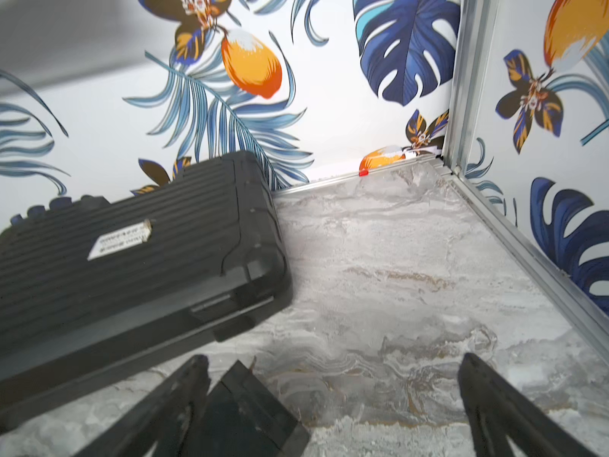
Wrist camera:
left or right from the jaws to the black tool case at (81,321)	Left.
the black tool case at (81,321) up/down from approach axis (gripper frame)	9 cm down.
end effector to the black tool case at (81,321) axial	11 cm.
